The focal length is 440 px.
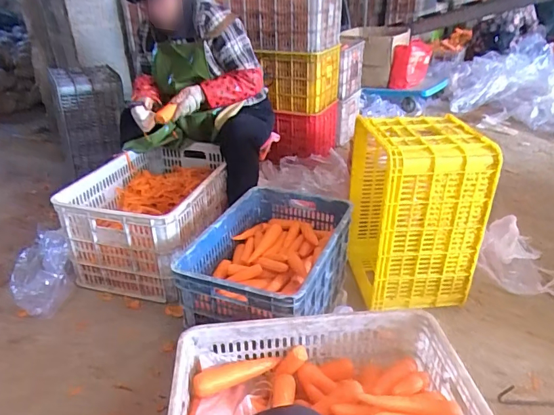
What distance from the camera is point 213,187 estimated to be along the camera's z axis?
1484 mm

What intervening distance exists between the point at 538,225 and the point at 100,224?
1.687m

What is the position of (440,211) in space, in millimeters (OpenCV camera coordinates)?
(441, 12, 1176)

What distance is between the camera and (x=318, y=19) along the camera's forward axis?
6.115 ft

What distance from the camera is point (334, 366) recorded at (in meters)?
0.947

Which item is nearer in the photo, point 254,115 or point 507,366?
point 507,366

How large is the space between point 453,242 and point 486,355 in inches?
12.38

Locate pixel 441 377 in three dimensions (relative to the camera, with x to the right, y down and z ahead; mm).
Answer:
(322, 333, 853)

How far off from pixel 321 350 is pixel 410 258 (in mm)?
438

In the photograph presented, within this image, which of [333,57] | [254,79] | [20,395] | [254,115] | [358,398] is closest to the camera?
[358,398]

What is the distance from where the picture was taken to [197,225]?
1.426m

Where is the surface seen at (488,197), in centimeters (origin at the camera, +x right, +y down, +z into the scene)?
(57.0, -2.6, 117.6)

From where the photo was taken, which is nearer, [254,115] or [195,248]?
[195,248]

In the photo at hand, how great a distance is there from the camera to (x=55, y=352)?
47.36 inches

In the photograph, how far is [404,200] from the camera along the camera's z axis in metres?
1.143

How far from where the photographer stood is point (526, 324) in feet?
4.265

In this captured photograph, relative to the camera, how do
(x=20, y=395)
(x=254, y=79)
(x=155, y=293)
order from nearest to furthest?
(x=20, y=395) < (x=155, y=293) < (x=254, y=79)

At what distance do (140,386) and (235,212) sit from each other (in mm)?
569

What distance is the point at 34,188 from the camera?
200.3 centimetres

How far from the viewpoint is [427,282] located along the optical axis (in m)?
1.284

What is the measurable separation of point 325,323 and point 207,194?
27.39 inches

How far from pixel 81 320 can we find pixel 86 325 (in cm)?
3.8

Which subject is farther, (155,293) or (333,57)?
(333,57)
